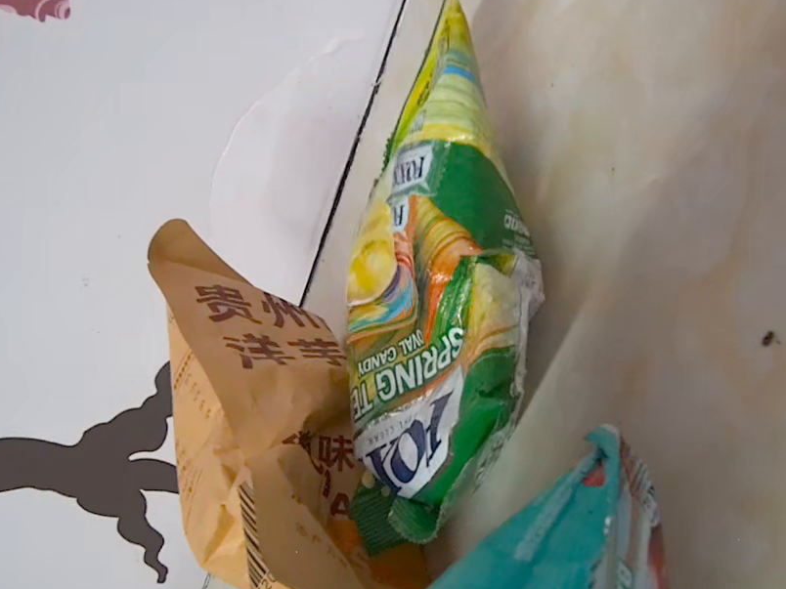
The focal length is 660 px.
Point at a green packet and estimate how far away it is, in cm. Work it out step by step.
Location: (442, 270)
Opposite edges: (444, 1), (444, 519)
Apparent span = 519 - 1 = 518 px
Real span ≈ 15.5 cm
Depth = focal length · real span / apparent span = 660 · 15.5 / 518 = 19.7 cm
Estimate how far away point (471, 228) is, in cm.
19.4
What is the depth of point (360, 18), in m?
0.364
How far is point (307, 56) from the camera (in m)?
0.367
